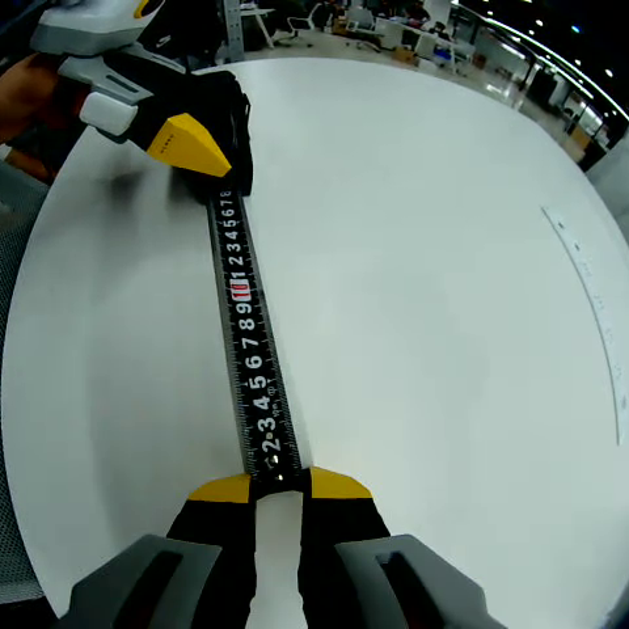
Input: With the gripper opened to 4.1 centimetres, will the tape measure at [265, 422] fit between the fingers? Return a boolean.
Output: True
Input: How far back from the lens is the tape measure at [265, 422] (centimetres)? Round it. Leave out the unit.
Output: 11
